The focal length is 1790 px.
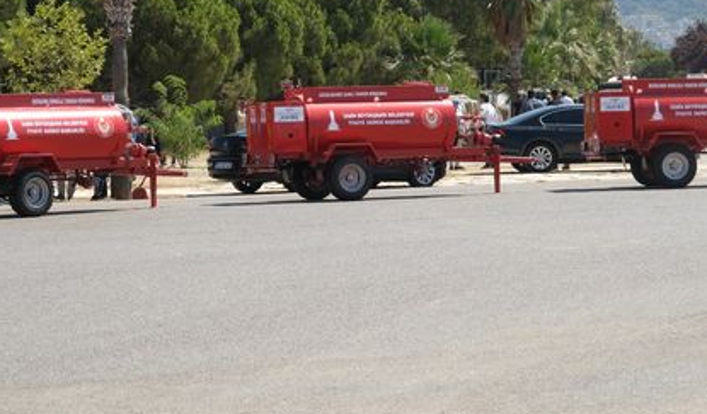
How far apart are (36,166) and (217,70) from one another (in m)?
31.0

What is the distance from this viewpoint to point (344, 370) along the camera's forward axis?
1119 centimetres

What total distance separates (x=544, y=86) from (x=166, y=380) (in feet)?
203

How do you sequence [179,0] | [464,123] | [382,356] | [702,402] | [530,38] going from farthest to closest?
[530,38]
[179,0]
[464,123]
[382,356]
[702,402]

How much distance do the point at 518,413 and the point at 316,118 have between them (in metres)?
19.8

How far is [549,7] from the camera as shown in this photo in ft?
254

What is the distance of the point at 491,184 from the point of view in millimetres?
34123

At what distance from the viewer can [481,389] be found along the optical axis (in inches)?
413

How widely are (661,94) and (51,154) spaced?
34.8ft

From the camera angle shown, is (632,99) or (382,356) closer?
(382,356)

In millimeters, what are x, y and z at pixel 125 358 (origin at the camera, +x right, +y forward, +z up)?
(-1499, 11783, -995)

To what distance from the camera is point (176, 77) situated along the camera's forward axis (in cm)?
5412

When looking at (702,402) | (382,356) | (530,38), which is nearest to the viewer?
(702,402)

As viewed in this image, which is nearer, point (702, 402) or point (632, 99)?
point (702, 402)

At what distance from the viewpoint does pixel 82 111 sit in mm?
27853

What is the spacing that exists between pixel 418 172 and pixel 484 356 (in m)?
19.8

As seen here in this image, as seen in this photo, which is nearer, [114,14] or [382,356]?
[382,356]

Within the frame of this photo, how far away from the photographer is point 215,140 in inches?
1316

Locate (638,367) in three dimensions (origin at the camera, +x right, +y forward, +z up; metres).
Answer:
(1.78, 11.22, -1.00)

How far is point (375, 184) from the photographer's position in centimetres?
3309

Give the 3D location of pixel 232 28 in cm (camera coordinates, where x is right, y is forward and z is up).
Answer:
(-401, 5927, 593)

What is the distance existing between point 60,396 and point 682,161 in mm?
21512

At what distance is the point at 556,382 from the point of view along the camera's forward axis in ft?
35.1
